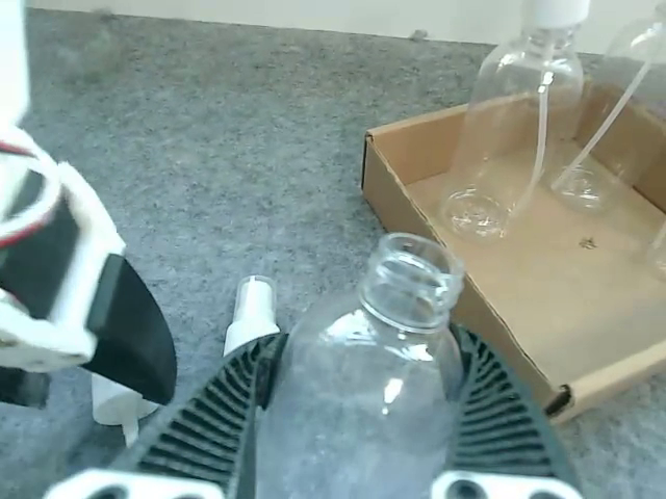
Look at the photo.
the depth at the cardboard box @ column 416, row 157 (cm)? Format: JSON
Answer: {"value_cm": 25.3}
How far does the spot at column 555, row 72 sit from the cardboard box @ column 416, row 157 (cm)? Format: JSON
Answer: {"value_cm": 8.6}
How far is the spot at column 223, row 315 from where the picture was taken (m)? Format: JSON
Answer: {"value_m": 0.211}
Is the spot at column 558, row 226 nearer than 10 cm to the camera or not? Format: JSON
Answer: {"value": false}
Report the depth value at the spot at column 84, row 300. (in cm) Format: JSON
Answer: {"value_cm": 11.7}
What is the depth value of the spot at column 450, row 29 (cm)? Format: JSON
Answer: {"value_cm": 38.0}
